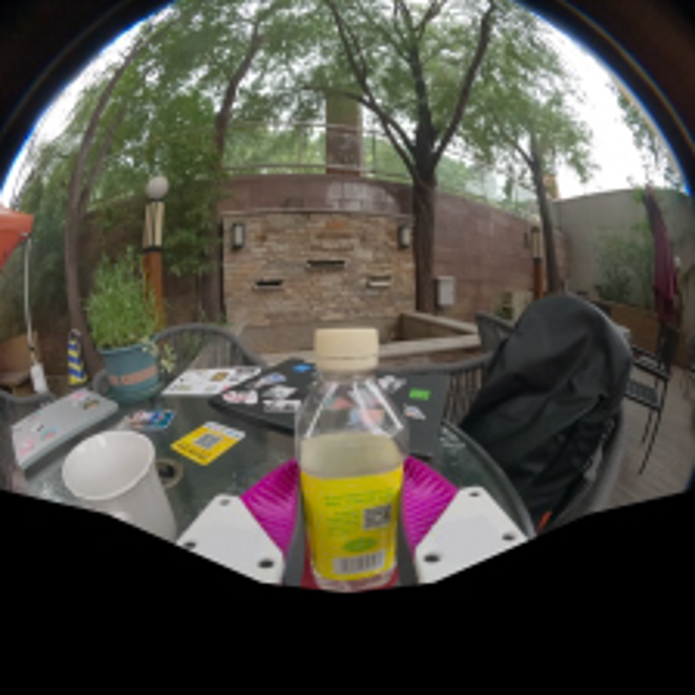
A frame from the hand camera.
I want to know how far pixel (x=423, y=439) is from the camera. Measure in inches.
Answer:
13.1 in
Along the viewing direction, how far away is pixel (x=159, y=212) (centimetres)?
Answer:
170.9 cm
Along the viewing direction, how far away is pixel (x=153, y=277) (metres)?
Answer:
1.841 m
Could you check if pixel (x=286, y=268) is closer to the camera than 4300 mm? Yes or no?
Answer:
yes
